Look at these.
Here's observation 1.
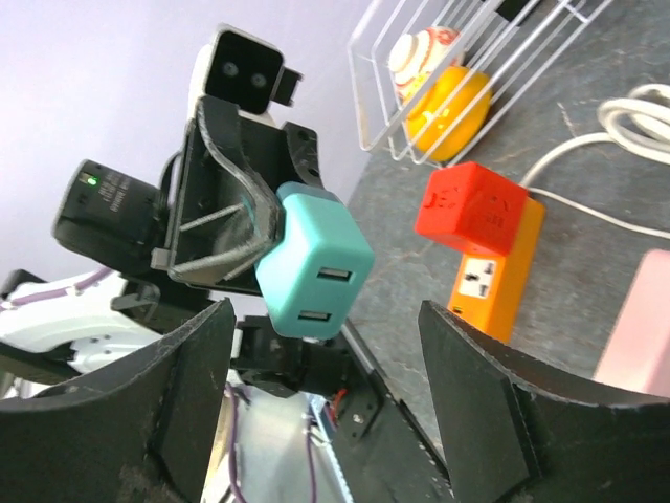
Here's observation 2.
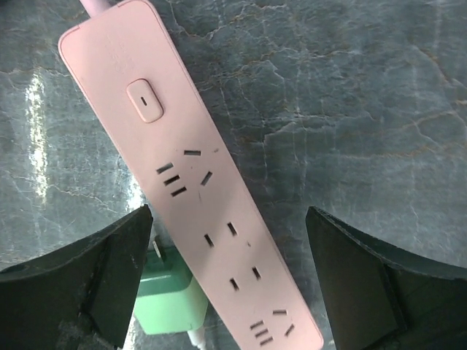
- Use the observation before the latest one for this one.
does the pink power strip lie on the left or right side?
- right
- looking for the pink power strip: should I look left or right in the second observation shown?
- left
